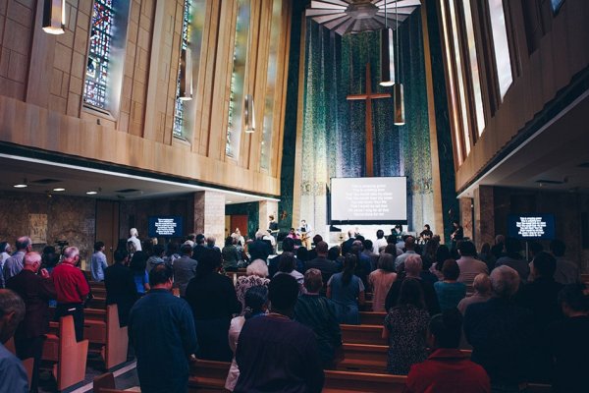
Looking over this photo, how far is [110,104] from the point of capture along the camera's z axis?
390 inches

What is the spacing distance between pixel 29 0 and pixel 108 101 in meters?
2.88

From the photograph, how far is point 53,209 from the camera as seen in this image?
1316cm

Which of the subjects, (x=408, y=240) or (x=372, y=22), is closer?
(x=408, y=240)

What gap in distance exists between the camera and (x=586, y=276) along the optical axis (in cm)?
876

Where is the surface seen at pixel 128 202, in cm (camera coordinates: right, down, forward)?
(-569, 22, 1645)

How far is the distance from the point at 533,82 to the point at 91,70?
7.98 meters

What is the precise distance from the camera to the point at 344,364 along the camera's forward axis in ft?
13.8

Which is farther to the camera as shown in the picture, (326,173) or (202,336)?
(326,173)

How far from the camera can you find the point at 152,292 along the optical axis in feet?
10.5

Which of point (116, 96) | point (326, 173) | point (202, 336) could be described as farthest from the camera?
point (326, 173)

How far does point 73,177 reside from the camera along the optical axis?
9797mm

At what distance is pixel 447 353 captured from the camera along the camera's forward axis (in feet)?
7.04

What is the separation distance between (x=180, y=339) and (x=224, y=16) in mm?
11768

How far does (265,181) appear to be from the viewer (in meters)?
18.1

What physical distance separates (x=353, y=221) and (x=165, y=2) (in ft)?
33.4

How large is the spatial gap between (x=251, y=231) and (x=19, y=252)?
13.0 metres

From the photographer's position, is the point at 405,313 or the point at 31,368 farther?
the point at 31,368

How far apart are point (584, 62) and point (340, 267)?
3.16m

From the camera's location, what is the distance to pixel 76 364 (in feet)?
16.8

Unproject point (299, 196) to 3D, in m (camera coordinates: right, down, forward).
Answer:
(0.22, -0.02, 19.77)

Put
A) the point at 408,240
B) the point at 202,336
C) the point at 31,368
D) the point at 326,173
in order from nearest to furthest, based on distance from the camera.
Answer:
the point at 202,336 → the point at 31,368 → the point at 408,240 → the point at 326,173

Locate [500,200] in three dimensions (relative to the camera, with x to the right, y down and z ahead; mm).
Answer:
(5796, 125, 13562)
